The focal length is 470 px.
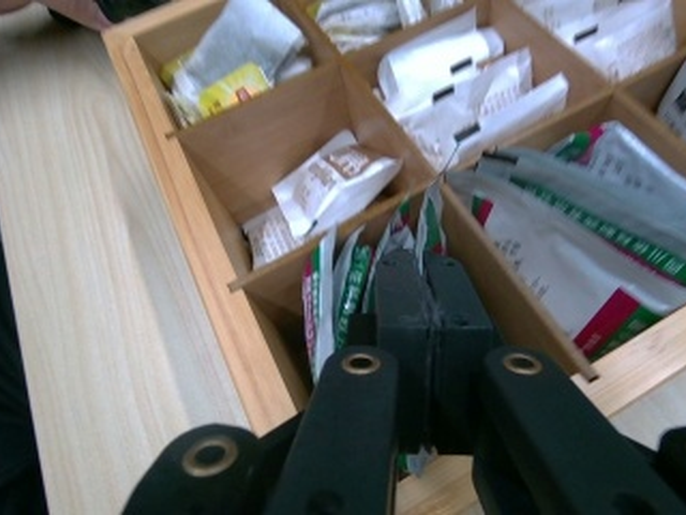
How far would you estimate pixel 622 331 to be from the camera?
0.13 metres

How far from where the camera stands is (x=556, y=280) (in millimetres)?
139

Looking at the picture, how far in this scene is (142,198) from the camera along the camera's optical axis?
26.0cm

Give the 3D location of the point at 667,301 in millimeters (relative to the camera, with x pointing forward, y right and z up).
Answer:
(115, 85, -11)

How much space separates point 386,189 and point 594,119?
7.7 centimetres

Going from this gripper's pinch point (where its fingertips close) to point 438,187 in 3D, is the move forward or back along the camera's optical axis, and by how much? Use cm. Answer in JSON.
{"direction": "forward", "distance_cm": 3.2}

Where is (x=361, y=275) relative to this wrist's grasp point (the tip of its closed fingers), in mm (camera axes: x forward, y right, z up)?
(16, -11, 1)

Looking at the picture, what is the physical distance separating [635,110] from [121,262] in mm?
233

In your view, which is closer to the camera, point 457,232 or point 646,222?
point 646,222

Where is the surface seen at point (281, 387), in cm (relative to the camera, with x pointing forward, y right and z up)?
(12.2, -1.6, -3.4)

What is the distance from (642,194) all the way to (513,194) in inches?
1.39

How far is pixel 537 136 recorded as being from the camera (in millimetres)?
147

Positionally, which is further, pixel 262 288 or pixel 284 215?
pixel 284 215

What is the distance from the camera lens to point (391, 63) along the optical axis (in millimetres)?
185

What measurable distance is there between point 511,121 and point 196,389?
0.17 meters

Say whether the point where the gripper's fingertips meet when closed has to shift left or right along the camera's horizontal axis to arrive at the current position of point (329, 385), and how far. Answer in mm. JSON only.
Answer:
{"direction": "left", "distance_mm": 18}

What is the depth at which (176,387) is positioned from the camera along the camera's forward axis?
0.20 meters

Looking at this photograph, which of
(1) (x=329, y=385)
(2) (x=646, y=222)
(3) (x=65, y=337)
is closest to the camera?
(1) (x=329, y=385)

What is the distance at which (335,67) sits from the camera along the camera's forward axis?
18.0 cm

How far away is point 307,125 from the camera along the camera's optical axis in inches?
7.76

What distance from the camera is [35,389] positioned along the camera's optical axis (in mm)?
216

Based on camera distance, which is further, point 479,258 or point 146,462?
point 146,462

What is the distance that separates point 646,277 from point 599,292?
0.01 meters

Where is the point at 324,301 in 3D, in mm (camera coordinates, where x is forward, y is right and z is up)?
(115, -4, -11)

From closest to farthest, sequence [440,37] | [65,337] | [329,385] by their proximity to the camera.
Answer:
1. [329,385]
2. [440,37]
3. [65,337]

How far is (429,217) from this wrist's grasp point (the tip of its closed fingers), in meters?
0.04

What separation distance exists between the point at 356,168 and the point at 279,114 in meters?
0.04
